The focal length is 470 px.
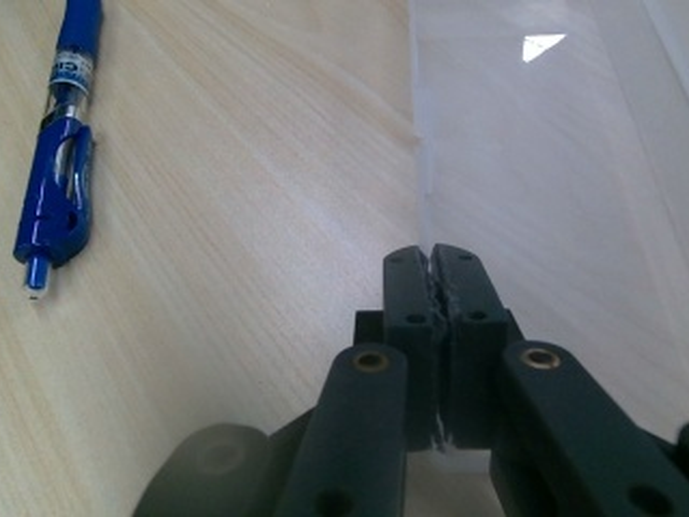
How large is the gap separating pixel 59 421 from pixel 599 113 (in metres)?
0.171

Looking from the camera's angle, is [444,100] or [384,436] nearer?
[384,436]

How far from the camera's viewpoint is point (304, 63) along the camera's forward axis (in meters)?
0.169

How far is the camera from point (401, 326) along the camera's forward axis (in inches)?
2.93

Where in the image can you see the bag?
(578, 194)

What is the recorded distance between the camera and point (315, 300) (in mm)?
121

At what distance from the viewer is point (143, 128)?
0.162 m

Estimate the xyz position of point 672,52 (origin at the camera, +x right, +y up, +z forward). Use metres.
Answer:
(0.113, 0.071, 0.150)

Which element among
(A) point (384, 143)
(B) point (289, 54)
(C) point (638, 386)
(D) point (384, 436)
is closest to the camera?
(D) point (384, 436)

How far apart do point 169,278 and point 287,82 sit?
80 mm

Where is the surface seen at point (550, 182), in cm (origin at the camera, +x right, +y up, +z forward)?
(5.9, 2.2, 13.0)

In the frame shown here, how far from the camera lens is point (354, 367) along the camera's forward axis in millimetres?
69

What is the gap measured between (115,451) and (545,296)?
107 mm

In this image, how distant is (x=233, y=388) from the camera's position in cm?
11.3

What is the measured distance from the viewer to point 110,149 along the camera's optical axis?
0.158 m

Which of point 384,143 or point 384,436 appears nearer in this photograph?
point 384,436

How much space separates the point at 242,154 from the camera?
0.493 feet
